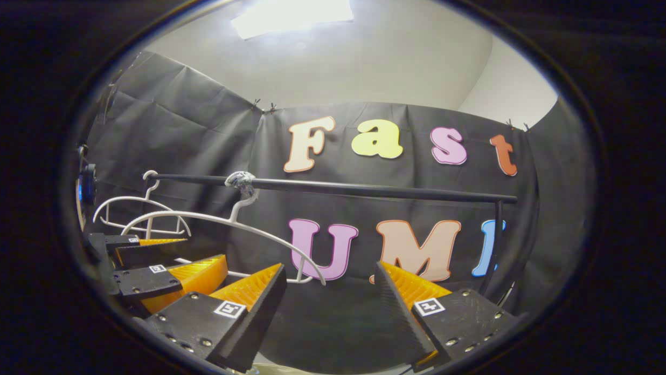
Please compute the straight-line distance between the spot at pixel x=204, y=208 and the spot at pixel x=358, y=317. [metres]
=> about 0.805 meters
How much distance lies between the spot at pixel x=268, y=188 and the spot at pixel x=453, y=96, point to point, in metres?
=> about 1.330 meters
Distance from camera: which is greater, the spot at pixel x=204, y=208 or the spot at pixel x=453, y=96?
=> the spot at pixel x=453, y=96
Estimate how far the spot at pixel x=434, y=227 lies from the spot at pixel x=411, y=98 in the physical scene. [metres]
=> about 0.866 meters
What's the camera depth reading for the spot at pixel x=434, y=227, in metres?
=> about 0.548 meters
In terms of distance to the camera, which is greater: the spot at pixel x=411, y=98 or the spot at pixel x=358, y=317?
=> the spot at pixel x=411, y=98
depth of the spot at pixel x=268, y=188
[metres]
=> about 0.248 meters
